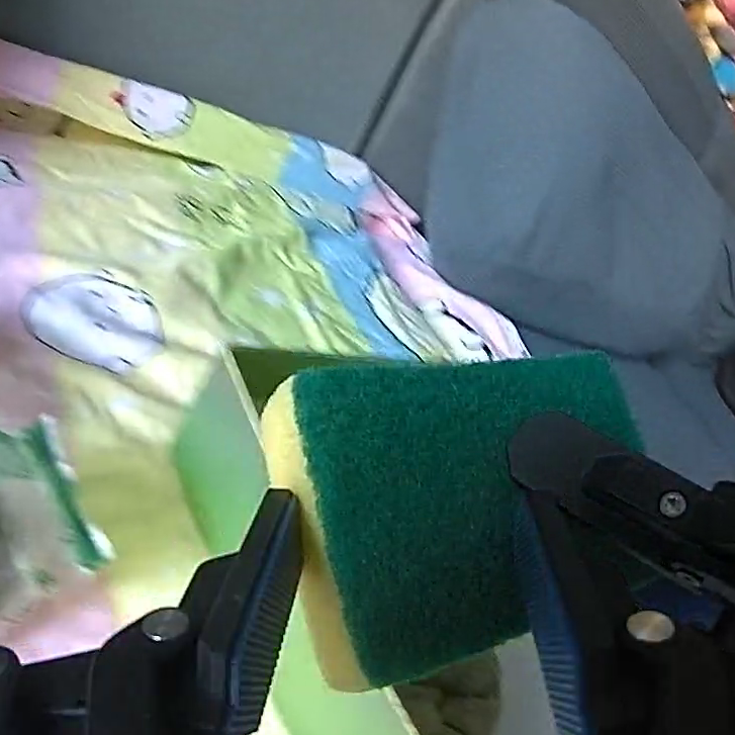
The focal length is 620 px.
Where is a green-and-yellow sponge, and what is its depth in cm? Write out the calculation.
Pixel: (393, 457)
Endpoints: (431, 366), (501, 642)
Apparent span = √((501 - 431)² + (642 - 366)²) = 285 px
Real span ≈ 5.6 cm
Distance from the camera = focal length × real span / apparent span = 620 × 5.6 / 285 = 12.2 cm
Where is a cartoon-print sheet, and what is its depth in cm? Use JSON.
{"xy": [117, 228], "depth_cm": 38.4}
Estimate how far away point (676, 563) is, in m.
0.10
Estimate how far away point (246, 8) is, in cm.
50.5
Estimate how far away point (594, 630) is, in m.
0.07
